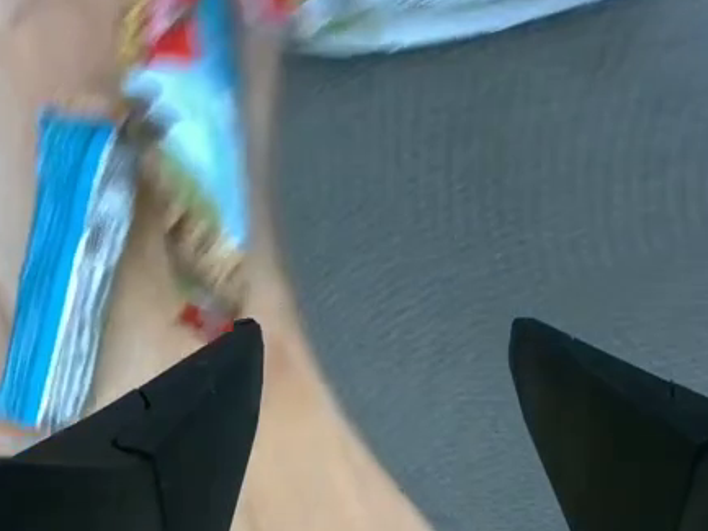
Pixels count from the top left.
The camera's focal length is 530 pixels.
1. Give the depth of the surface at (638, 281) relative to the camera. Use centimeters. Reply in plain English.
Maybe 17.1 cm.
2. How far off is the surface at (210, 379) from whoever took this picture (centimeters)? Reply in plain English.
7.9 cm from the camera.
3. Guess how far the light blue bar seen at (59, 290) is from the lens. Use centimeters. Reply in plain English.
That's 17.0 cm.
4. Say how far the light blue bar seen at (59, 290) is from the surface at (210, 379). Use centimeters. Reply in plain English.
About 11.8 cm, straight-line.
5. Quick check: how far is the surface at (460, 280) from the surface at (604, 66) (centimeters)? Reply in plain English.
approx 7.8 cm
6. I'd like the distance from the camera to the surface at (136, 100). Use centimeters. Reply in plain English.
That's 14.9 cm.
